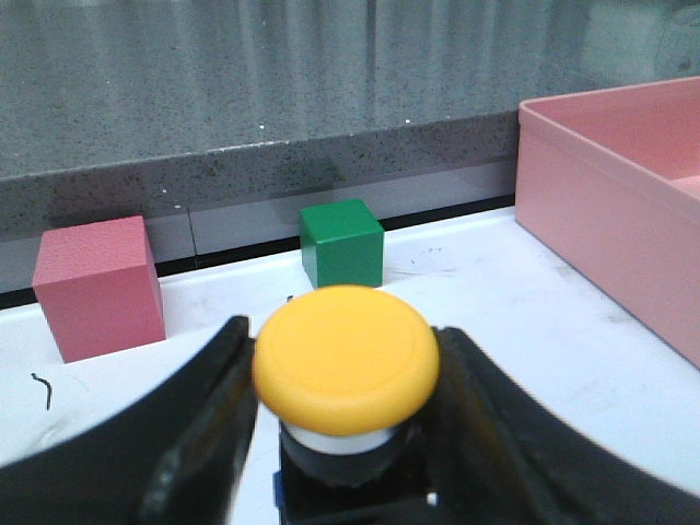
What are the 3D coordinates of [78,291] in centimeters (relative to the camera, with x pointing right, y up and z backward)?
(-15.5, -3.0, -30.7)

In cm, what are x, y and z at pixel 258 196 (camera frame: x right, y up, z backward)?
(-6.8, 3.1, -39.4)

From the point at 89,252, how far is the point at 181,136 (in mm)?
108

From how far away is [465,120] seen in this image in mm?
417

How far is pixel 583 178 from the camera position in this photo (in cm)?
36.6

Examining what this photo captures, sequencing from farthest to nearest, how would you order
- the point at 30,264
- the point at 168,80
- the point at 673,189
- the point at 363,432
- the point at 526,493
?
the point at 168,80 → the point at 30,264 → the point at 673,189 → the point at 363,432 → the point at 526,493

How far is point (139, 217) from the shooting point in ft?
1.175

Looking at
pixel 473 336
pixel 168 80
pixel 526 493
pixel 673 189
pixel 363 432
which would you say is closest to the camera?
pixel 526 493

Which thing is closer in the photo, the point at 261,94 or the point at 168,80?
the point at 261,94

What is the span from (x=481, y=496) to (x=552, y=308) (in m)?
0.304

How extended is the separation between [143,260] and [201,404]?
251 mm

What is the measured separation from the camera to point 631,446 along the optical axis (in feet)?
0.903

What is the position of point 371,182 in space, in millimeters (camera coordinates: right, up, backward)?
(16, 44, -422)

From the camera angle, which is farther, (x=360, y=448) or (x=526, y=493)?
(x=360, y=448)

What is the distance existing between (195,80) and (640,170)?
380 millimetres

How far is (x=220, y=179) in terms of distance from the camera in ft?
1.236

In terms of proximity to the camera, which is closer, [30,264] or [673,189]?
[673,189]

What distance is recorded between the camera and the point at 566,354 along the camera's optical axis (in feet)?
1.082

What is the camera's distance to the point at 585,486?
2.58 inches

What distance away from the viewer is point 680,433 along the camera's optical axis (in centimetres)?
28.1

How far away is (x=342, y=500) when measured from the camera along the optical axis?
0.111m

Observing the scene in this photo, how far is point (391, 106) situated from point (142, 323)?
0.250 metres

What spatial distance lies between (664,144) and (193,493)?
20.72 inches
